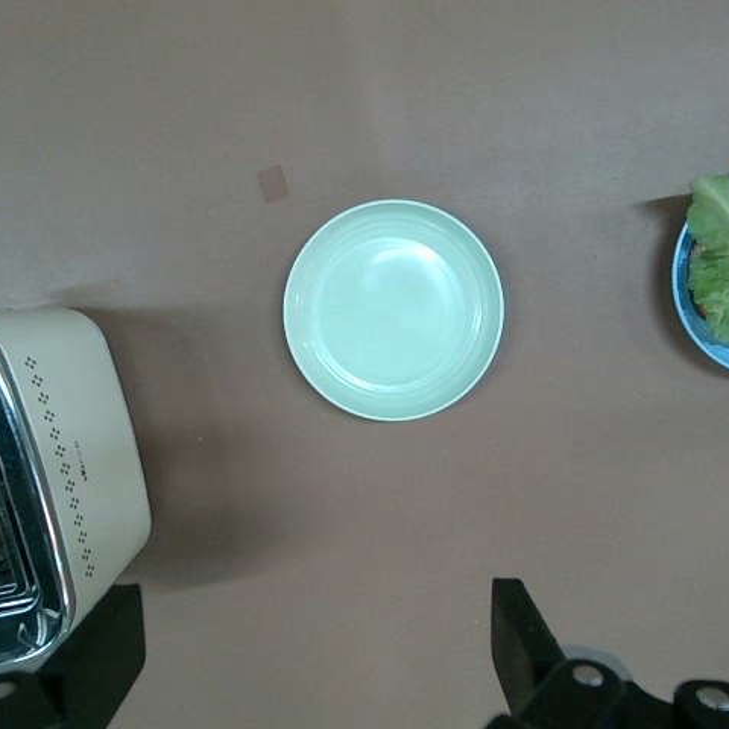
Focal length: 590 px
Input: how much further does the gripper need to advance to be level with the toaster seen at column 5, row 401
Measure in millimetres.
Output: about 220 millimetres
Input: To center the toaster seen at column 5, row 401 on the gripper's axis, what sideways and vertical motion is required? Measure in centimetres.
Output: 22.1 centimetres to the left and 2.3 centimetres up
